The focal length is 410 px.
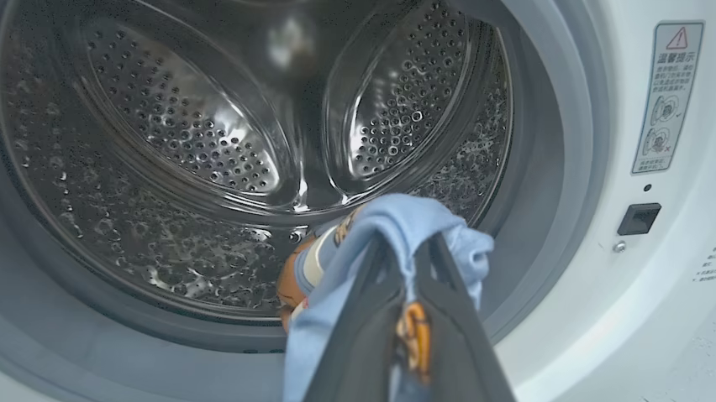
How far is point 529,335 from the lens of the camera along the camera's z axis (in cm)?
27.2

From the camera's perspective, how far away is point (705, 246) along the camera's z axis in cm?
21.3

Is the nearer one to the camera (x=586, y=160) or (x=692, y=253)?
(x=586, y=160)

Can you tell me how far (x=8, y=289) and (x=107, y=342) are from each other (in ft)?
0.240

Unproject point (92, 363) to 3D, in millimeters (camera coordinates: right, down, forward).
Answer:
(-155, 96, 266)

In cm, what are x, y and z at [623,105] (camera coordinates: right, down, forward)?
(11.9, -4.3, 16.8)

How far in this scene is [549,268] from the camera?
225 millimetres

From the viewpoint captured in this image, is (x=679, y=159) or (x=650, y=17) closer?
(x=650, y=17)

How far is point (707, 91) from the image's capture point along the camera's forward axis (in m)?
0.165

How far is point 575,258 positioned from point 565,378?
0.124 meters

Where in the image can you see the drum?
(180,128)

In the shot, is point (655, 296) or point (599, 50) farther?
point (655, 296)

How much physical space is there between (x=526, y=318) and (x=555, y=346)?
0.168ft

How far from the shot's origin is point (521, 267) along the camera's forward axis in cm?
24.4

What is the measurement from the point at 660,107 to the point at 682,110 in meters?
0.013

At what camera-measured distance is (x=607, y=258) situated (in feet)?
0.756

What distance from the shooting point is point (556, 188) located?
20.4 cm

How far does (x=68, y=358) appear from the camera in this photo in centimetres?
25.3
